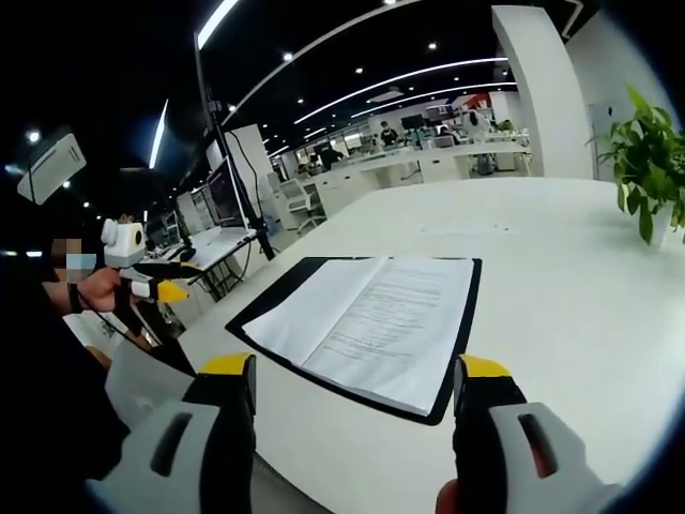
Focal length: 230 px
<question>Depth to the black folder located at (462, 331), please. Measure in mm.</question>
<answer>264 mm</answer>
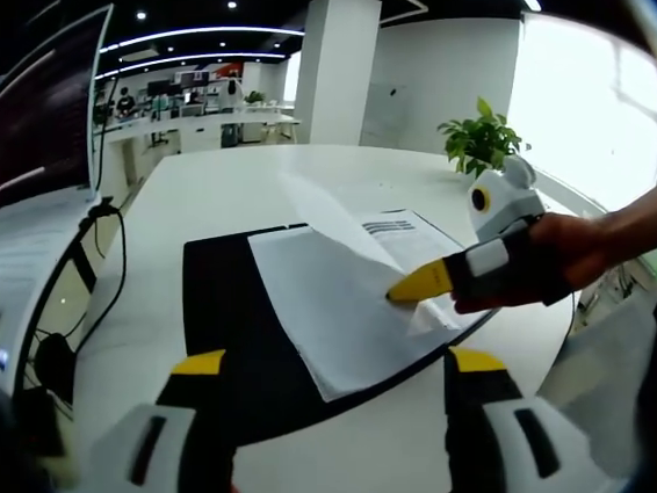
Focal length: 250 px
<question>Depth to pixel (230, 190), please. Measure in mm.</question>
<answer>552 mm</answer>
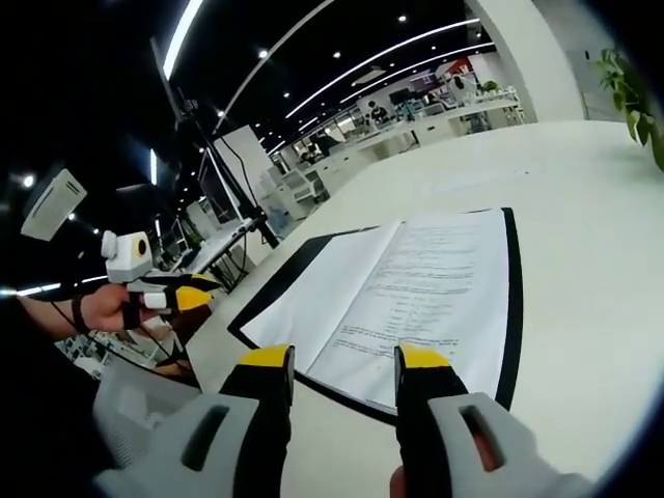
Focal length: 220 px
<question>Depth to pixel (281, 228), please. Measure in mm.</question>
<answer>3910 mm</answer>
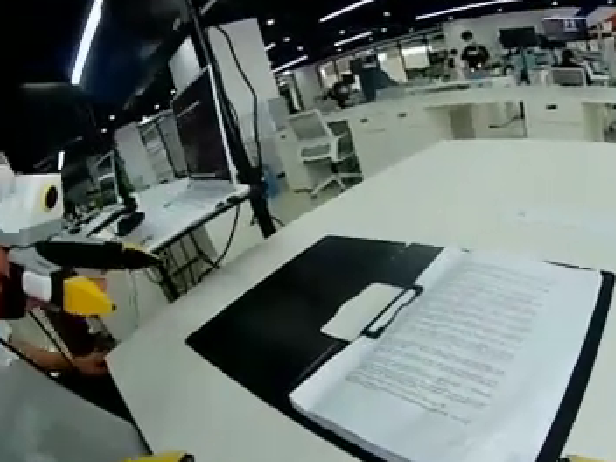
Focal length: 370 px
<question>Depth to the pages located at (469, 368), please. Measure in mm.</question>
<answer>273 mm</answer>
